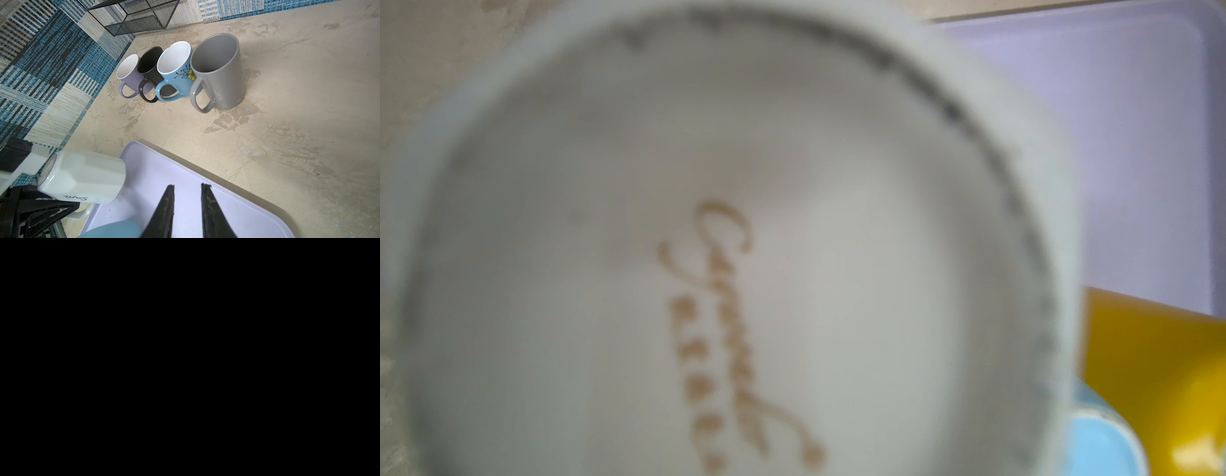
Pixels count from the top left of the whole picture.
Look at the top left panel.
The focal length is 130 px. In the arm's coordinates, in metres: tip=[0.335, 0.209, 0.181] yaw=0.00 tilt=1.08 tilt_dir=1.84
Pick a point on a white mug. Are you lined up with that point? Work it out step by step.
White mug: at (82, 177)
Spot straight below the gripper: (229, 199)
Error right in the image ≈ -0.213 m
Error up in the image ≈ 0.031 m
Image right, in the arm's axes = (cos(yaw), sin(yaw)) = (cos(0.00), sin(0.00)) = (1.000, 0.000)
Image up, in the arm's axes = (-sin(yaw), cos(yaw)) = (0.000, 1.000)
Move = error right · image right + error up · image up = -0.213 · (1.000, 0.000) + 0.031 · (0.000, 1.000) = (-0.213, 0.031) m
Goal = tip + move = (0.335, 0.209) + (-0.213, 0.031) = (0.122, 0.240) m
Distance to move = √((-0.213)² + 0.031²) = 0.215 m
Lined up (within 0.02 m)? 0.215 ≥ 0.02, so no
